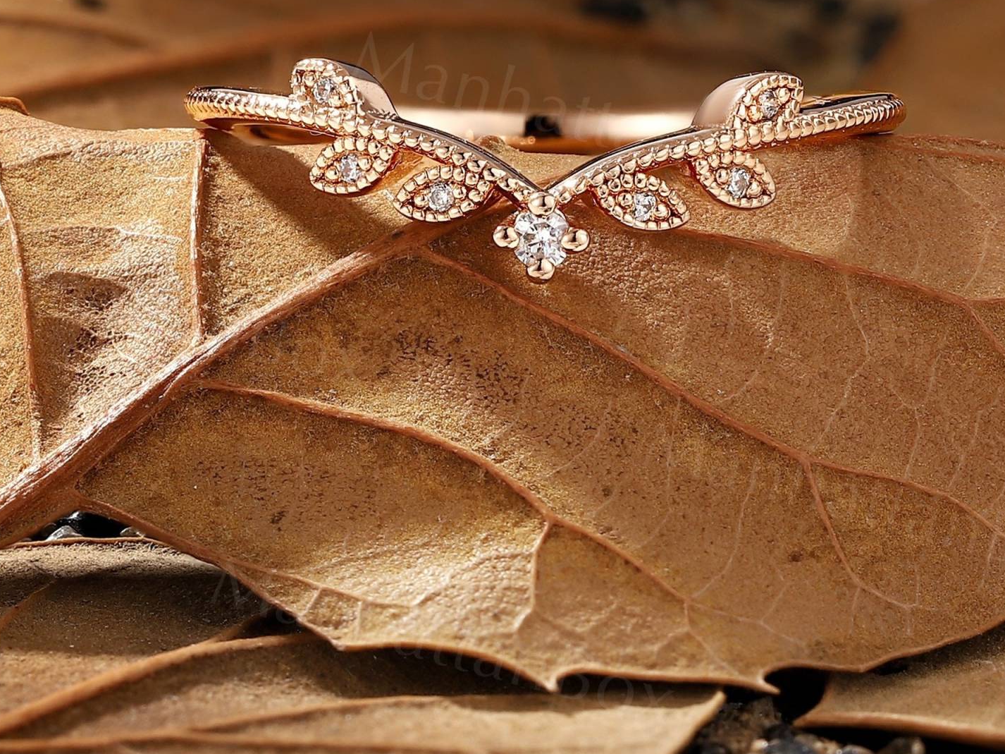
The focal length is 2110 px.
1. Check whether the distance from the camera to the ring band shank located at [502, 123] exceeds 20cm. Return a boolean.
False
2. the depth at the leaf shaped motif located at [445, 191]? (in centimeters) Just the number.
5.4
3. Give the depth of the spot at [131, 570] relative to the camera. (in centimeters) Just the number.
5.2
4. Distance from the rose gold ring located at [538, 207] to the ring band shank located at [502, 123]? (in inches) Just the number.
0.5
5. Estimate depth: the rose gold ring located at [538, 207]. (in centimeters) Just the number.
5.4
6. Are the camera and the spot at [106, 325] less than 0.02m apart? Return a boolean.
False
